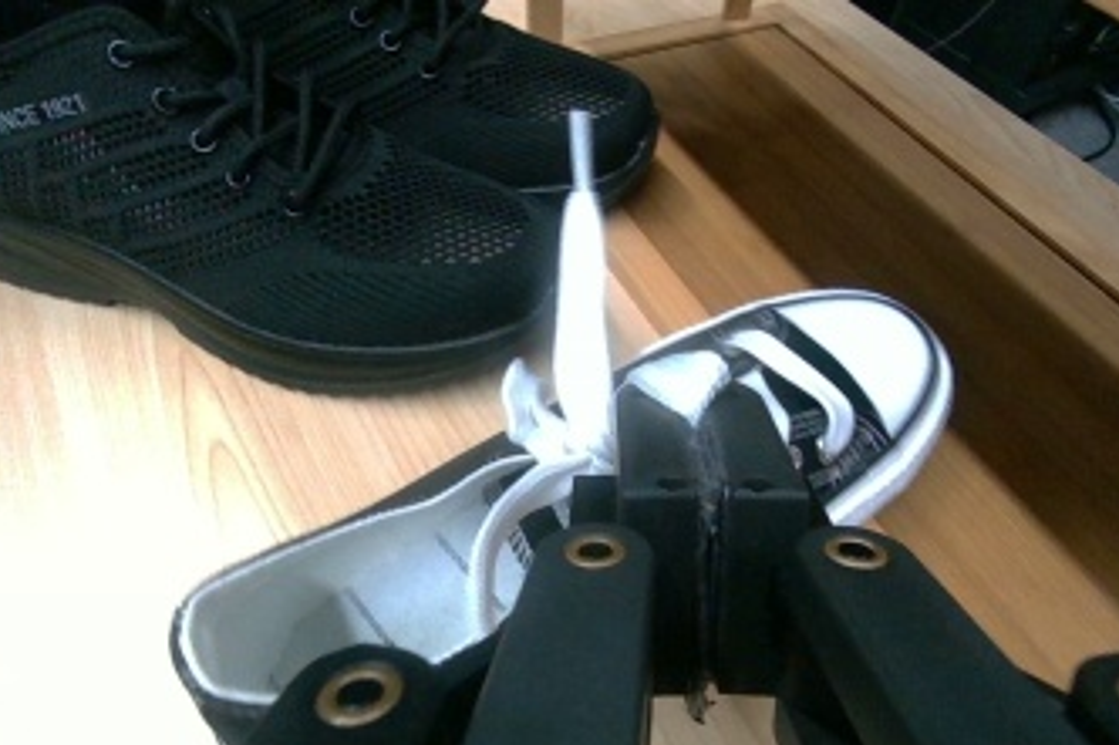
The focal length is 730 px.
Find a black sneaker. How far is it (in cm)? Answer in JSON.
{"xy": [139, 176], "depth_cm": 24.7}
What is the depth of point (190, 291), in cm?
25.5
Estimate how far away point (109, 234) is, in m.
0.252
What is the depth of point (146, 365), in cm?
28.5
